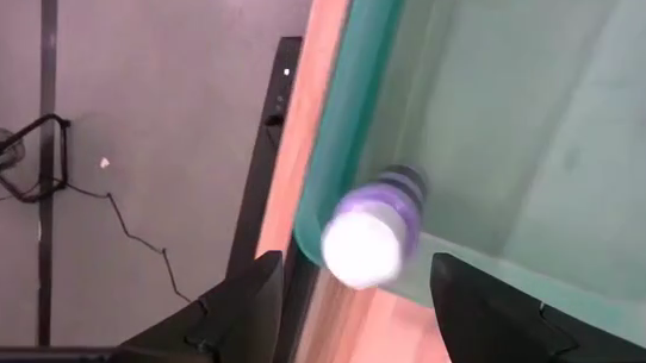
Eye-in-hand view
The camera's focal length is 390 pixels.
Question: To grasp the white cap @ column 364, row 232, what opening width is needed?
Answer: 0.026 m.

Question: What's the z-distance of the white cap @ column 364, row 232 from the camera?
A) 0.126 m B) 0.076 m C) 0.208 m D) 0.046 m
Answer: A) 0.126 m

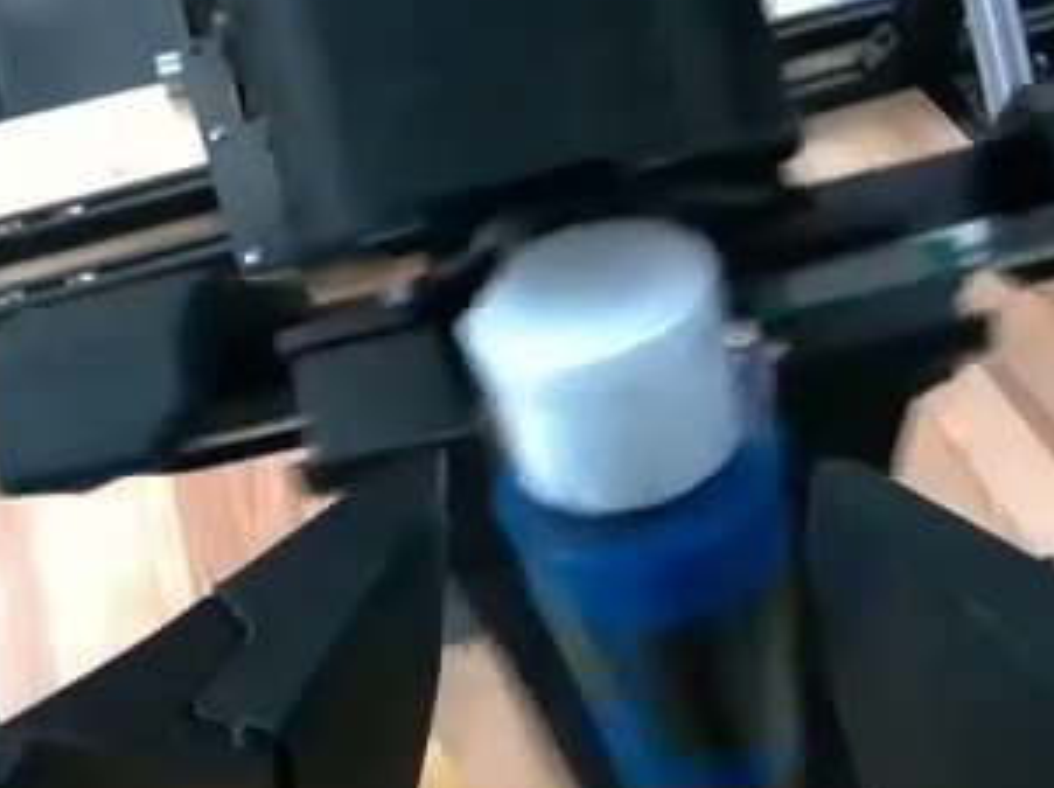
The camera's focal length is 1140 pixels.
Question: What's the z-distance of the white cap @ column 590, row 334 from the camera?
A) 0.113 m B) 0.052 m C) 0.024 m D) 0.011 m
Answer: A) 0.113 m

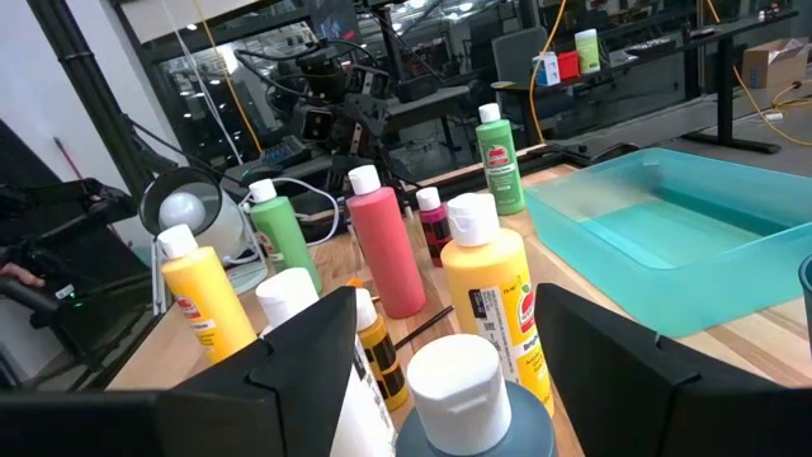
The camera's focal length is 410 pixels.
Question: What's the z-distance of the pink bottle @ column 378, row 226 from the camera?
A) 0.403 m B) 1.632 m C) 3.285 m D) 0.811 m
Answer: A) 0.403 m

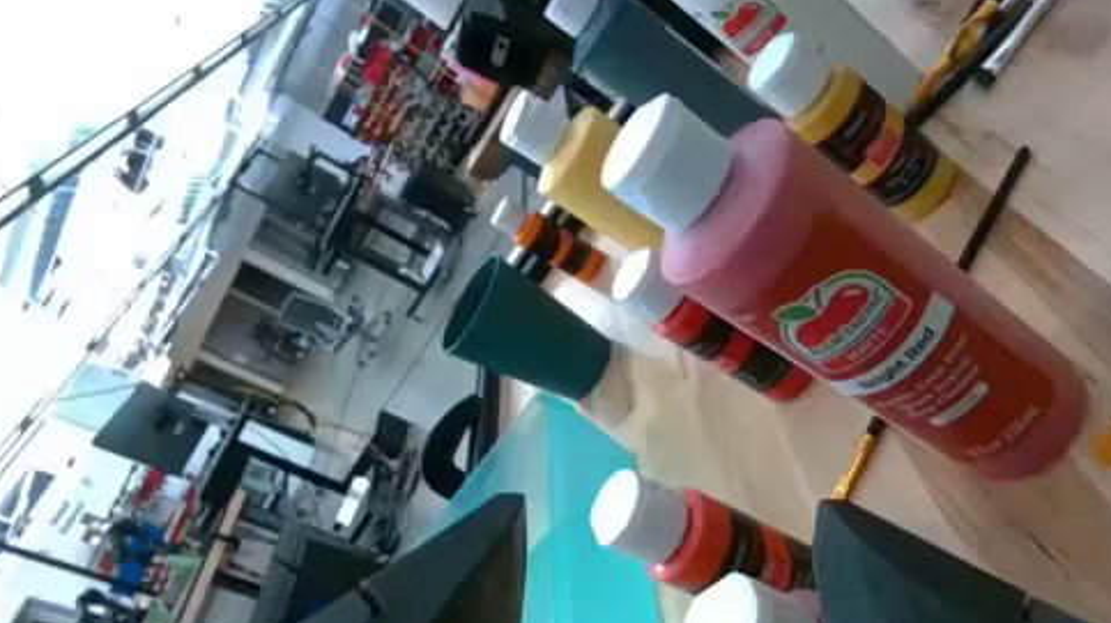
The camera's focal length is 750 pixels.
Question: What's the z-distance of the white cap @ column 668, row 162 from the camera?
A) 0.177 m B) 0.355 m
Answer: A) 0.177 m

